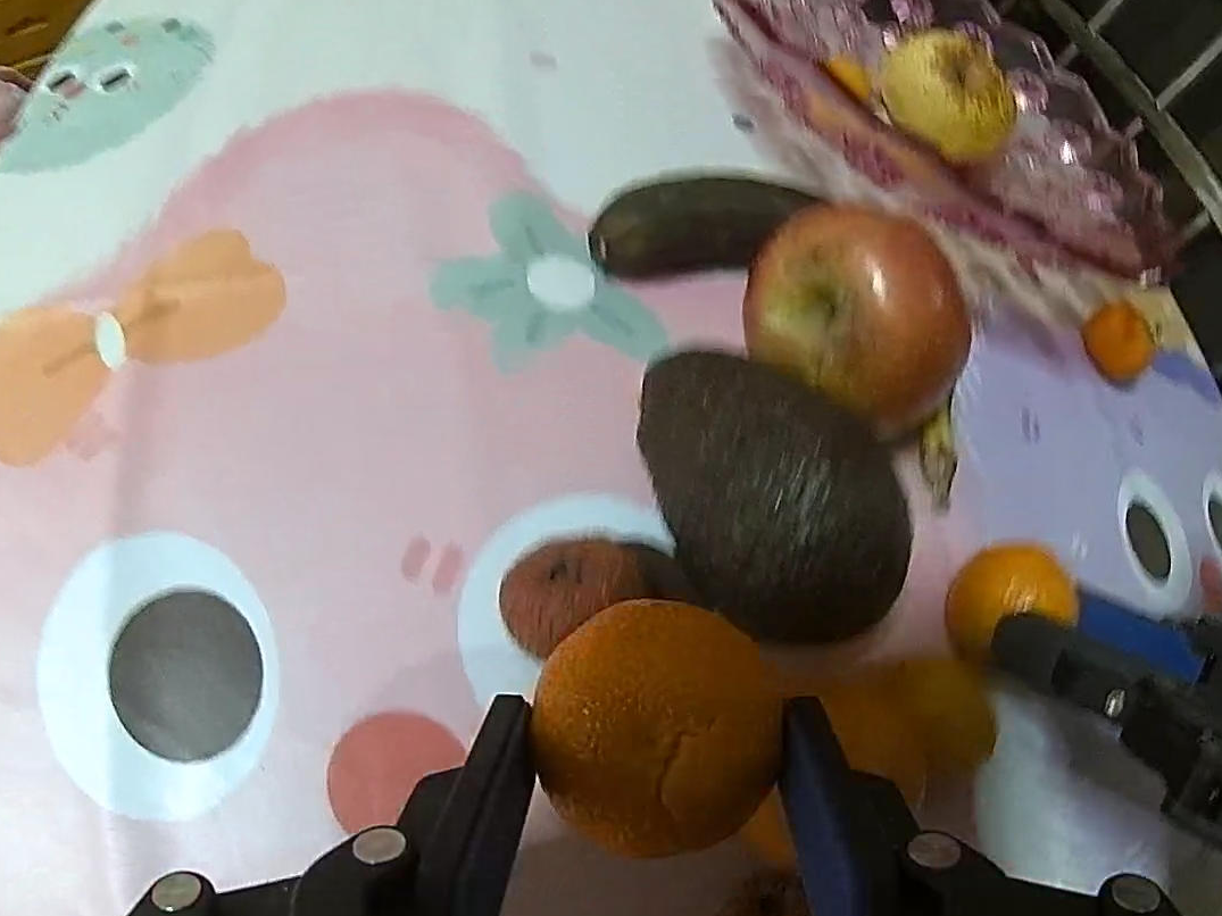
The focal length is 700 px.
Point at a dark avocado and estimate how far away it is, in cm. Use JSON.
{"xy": [779, 500], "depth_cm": 14.3}
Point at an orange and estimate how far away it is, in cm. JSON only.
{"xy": [1000, 582], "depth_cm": 17.7}
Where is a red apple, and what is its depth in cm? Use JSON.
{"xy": [855, 305], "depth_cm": 16.7}
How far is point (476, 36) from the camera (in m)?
0.238
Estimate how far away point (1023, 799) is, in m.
0.193
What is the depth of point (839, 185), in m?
0.268
